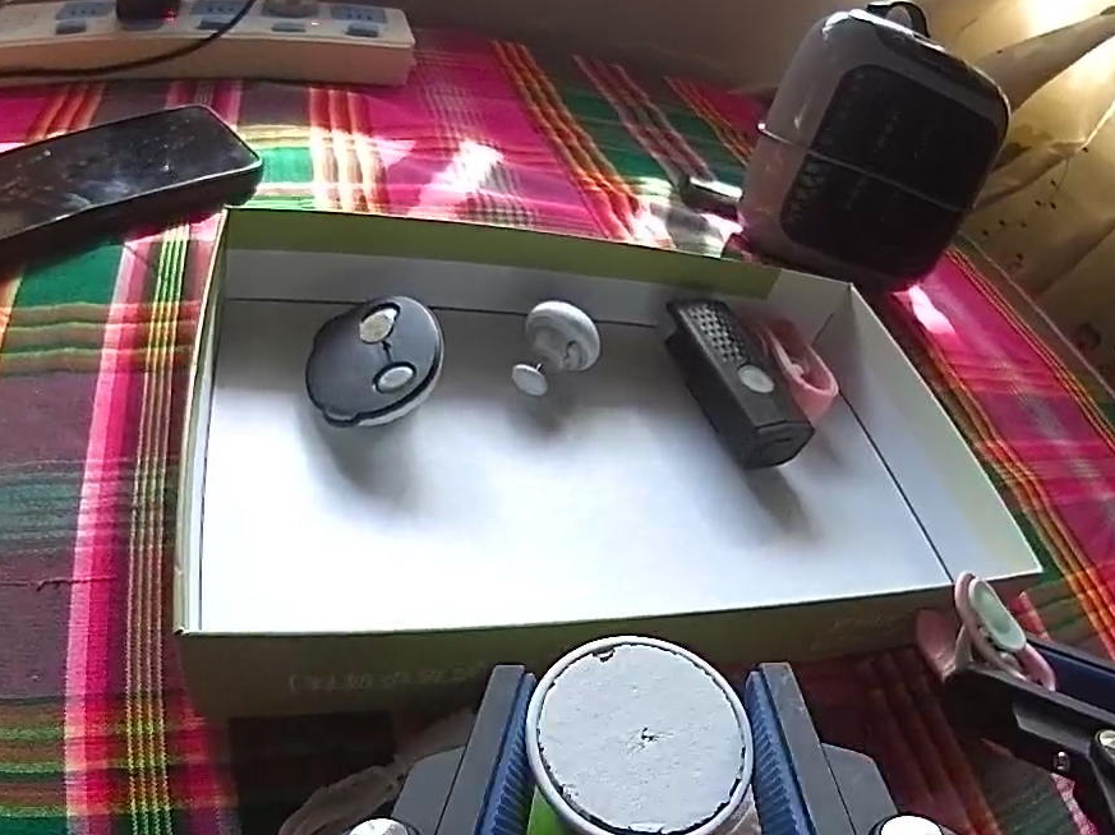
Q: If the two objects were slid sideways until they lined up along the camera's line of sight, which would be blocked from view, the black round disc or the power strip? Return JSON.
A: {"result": "the power strip"}
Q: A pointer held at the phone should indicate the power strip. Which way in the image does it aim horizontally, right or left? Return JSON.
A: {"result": "right"}
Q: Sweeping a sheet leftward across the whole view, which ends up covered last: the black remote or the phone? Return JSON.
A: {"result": "the phone"}
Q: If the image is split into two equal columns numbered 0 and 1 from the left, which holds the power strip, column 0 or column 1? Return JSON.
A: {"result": "column 0"}
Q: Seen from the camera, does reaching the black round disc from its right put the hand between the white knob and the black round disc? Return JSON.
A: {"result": "yes"}
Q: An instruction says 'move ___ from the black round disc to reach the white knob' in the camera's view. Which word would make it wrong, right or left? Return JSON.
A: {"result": "left"}
